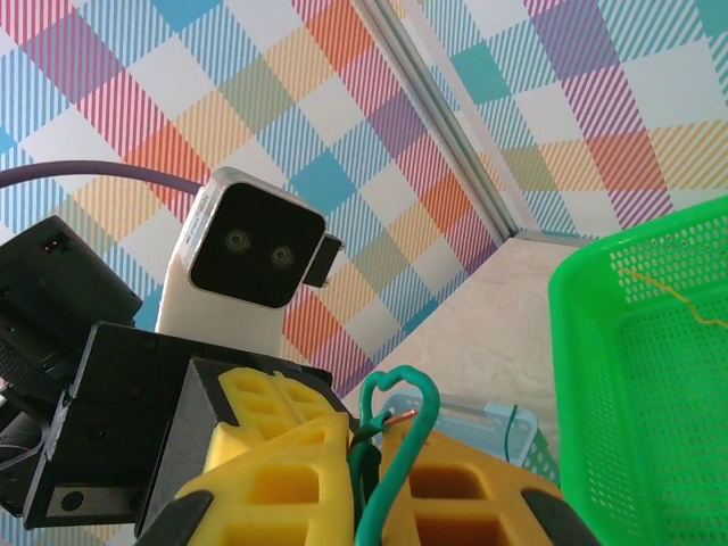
Of the point at (669,415) and the point at (42,493), the camera is farther from the point at (669,415).
For the point at (63,478) versus the point at (620,96), the deeper object is the point at (620,96).
The distance from the point at (82,38) to the point at (63,478) is 67 cm.
The distance between the lens and the point at (126,272) is 67 cm.
The point at (82,38) has a depth from the camera of 60 cm.
Measured in 3D, the distance from the point at (126,272) to the point at (42,493) is 59 cm.
The depth of the point at (491,324) is 69 cm.
In the real scene, the point at (620,96) and the point at (669,415) are separated by 36 cm, point to point.
